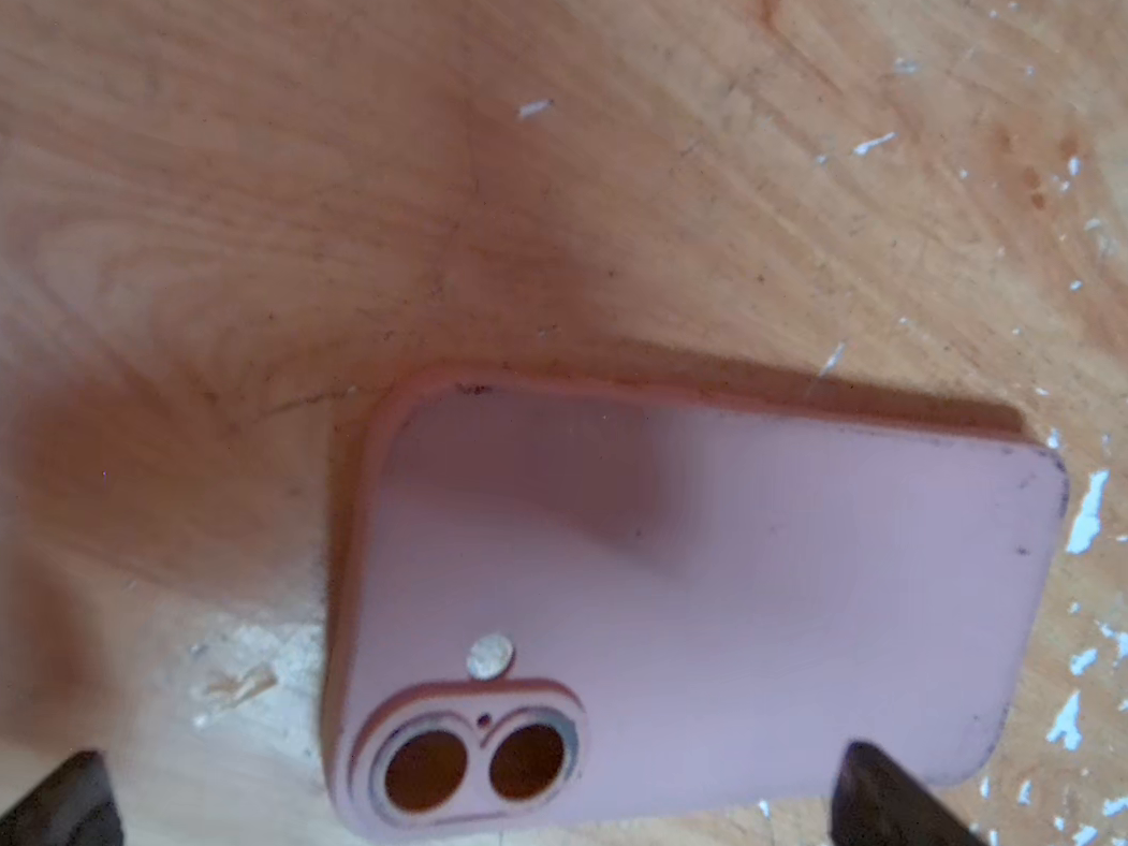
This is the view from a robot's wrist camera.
<question>What's the distance from my viewpoint to the phone case? No need to be exact.</question>
<answer>13 centimetres</answer>
<question>teleop here, will the phone case fit between the pads at 5 centimetres open?</question>
<answer>no</answer>
